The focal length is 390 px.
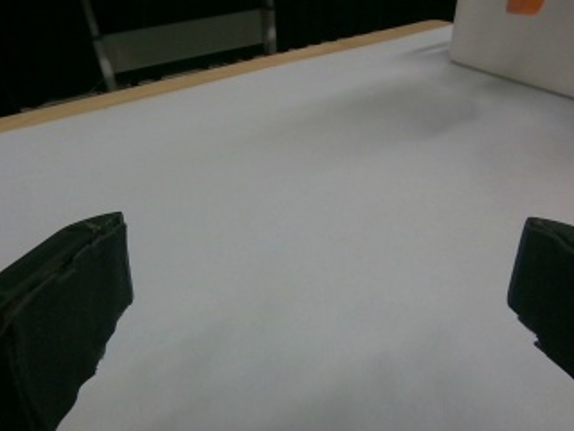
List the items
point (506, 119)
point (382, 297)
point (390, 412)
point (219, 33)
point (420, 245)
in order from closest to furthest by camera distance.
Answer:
point (390, 412), point (382, 297), point (420, 245), point (506, 119), point (219, 33)

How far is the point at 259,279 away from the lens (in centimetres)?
20.8

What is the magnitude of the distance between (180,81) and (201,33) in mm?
1368

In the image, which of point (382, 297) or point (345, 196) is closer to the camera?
point (382, 297)

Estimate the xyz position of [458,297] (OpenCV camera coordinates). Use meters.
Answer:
(0.086, 0.041, 0.196)

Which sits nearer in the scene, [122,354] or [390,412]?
[390,412]

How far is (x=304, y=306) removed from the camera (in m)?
0.19

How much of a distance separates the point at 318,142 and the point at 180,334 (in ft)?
0.64

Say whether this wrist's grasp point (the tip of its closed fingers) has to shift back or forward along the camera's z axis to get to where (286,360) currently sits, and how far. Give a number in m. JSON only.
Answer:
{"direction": "forward", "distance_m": 0.057}

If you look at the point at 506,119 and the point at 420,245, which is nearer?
the point at 420,245

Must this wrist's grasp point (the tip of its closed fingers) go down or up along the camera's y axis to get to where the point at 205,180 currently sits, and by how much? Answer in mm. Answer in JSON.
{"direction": "up", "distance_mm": 33}

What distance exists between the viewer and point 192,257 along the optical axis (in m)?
0.22

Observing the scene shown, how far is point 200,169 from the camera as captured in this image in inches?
11.59

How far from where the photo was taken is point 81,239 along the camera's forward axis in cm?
7.3

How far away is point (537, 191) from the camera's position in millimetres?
262

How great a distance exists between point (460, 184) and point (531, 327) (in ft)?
0.66

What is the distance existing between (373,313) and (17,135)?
0.35 meters

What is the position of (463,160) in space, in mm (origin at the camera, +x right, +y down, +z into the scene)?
(133, -41, 293)

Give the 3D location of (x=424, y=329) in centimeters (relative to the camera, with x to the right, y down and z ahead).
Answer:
(6.4, 5.3, 18.1)

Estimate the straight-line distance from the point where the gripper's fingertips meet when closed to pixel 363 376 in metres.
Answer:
0.08

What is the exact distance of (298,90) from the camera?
16.16 inches

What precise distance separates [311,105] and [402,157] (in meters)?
0.12

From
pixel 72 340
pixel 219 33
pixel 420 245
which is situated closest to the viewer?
pixel 72 340

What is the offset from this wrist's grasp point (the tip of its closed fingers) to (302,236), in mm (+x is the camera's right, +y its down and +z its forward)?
(1, 5, 120)

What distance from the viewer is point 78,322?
68 millimetres

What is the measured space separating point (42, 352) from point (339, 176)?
240 millimetres

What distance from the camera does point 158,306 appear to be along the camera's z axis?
0.20 metres
